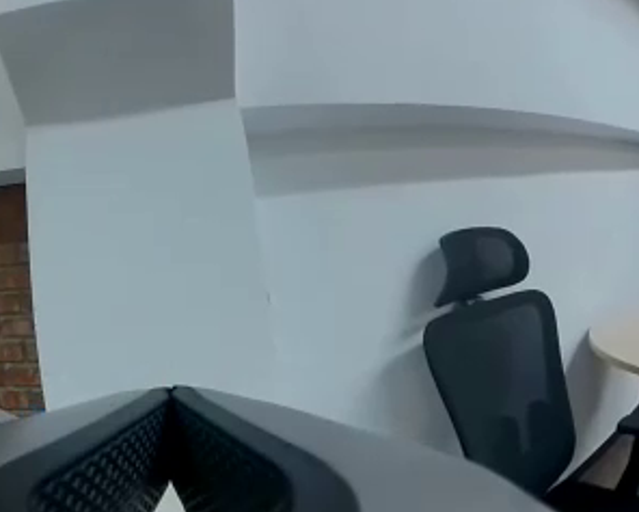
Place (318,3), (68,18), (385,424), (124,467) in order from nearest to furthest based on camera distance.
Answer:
(124,467) → (68,18) → (318,3) → (385,424)

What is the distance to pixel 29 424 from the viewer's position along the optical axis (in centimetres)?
5.3

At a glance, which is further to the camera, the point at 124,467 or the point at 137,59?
the point at 137,59

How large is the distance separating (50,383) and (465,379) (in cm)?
87.4

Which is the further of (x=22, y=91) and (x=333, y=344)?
(x=333, y=344)

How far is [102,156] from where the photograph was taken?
448 millimetres

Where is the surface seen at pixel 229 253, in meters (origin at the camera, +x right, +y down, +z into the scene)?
(-0.148, -0.003, 0.537)

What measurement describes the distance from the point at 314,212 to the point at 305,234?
5.7cm

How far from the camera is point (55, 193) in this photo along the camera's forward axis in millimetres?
412

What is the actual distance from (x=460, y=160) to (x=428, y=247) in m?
0.299

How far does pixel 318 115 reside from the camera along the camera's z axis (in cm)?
70.7

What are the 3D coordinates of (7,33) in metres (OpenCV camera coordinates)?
(-0.446, -0.358, 0.271)

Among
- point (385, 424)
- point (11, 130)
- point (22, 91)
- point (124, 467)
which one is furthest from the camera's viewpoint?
point (385, 424)

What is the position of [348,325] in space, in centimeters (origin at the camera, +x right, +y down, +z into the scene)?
(7.4, 16.8, 83.4)

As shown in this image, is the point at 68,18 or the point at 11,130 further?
the point at 11,130

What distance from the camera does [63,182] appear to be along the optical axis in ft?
1.373

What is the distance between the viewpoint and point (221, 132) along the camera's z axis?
21.14 inches

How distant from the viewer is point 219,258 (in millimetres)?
529

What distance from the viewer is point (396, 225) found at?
0.899 metres

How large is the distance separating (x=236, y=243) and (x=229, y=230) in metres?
0.025

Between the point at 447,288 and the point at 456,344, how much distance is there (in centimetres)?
13.6

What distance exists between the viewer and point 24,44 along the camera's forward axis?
299 mm
